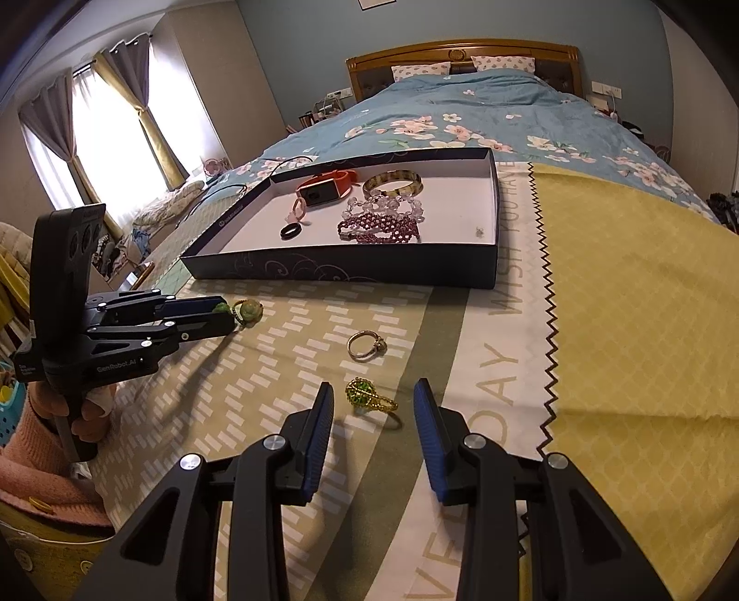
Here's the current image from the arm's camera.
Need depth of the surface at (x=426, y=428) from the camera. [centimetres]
Estimated at 9.3 centimetres.
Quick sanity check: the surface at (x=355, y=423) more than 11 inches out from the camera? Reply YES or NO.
NO
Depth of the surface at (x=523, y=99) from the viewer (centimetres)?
That's 99.1 centimetres.
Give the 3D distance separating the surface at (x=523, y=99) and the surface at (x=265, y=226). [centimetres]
About 156.1 centimetres apart.
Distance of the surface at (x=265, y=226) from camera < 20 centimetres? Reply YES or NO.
NO
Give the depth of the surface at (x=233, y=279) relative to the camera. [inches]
The camera is 9.6 inches from the surface at (x=233, y=279).
